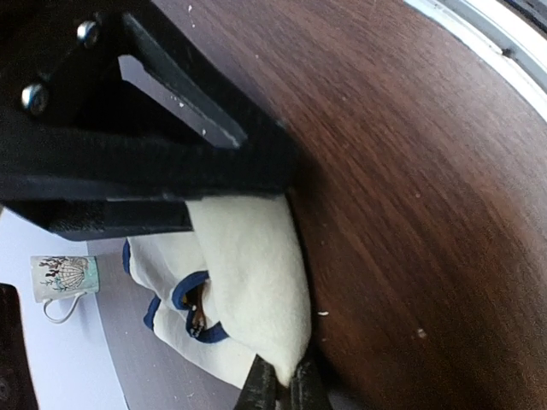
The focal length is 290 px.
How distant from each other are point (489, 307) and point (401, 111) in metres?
0.055

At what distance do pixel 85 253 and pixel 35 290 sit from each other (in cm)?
23.7

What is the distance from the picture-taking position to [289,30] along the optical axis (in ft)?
0.318

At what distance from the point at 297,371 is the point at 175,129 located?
97 millimetres

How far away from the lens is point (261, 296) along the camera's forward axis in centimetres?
8.2

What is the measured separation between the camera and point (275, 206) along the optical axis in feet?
0.300

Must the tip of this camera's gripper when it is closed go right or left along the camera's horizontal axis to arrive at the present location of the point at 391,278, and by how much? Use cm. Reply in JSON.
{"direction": "right", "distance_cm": 2.9}

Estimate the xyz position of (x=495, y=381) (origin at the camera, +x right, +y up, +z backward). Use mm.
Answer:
(54, -42, -50)

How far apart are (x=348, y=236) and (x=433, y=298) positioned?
31 mm

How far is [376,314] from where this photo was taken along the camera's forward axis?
76 mm

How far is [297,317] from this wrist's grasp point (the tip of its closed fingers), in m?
0.025

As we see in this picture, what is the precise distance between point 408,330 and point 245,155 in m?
0.063

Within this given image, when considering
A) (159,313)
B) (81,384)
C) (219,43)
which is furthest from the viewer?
(81,384)

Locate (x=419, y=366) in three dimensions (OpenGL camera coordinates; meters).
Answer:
(0.038, -0.042, -0.066)

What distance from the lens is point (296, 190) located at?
0.097m

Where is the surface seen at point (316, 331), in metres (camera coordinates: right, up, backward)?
(0.012, -0.040, -0.093)

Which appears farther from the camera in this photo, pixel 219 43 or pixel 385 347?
pixel 219 43

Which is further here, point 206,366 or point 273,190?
point 206,366

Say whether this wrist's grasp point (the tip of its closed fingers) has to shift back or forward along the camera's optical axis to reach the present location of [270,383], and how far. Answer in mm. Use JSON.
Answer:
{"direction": "back", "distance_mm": 22}

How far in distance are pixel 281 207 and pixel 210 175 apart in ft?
0.115

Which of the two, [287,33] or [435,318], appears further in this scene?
[287,33]

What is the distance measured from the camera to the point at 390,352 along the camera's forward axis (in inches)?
2.86

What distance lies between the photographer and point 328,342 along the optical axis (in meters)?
0.089

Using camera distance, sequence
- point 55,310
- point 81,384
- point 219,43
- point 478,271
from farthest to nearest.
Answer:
1. point 55,310
2. point 81,384
3. point 219,43
4. point 478,271

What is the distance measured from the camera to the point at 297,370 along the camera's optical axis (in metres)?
0.077

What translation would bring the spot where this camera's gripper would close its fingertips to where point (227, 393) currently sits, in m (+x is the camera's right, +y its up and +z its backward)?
(-0.031, -0.049, -0.046)

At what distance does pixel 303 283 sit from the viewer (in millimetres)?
90
